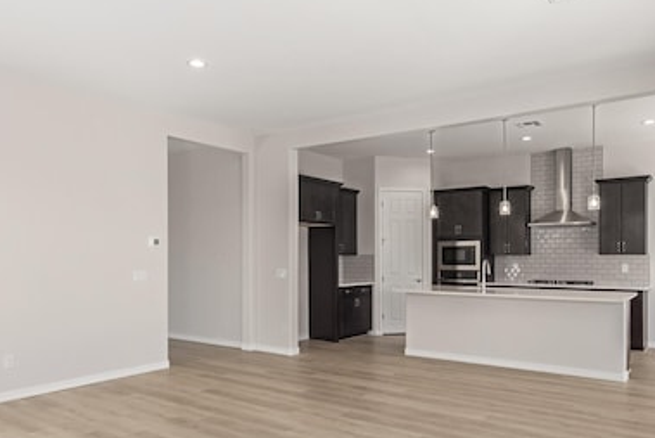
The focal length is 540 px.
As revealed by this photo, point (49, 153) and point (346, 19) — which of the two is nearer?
point (346, 19)

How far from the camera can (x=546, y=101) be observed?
508cm

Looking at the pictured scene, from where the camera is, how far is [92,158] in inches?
225

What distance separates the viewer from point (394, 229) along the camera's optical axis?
905 centimetres

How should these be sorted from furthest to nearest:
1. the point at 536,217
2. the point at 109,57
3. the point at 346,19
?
the point at 536,217
the point at 109,57
the point at 346,19

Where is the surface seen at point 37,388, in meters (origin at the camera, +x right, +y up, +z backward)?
(-2.74, -1.62, -5.12)

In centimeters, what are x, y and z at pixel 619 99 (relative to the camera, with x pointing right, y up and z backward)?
(261, 105, -478)

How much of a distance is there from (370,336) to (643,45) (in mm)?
5789

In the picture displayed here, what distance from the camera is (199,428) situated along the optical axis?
3996 millimetres

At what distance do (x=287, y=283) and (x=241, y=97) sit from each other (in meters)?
2.53

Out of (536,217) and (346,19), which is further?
(536,217)

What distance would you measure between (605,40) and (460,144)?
3730 millimetres

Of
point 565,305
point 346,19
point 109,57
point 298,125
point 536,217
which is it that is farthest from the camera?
point 536,217

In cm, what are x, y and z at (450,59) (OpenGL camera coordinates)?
(105, 133, -464)

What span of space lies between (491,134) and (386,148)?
164 centimetres

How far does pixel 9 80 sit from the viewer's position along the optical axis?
5150 millimetres

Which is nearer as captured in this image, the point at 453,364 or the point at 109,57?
the point at 109,57

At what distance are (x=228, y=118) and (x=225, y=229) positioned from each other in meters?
1.85

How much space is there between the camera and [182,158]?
8733 mm

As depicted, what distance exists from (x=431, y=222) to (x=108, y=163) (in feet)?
16.8

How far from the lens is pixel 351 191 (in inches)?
355

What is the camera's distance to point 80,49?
4.56m

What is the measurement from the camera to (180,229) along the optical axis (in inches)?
340
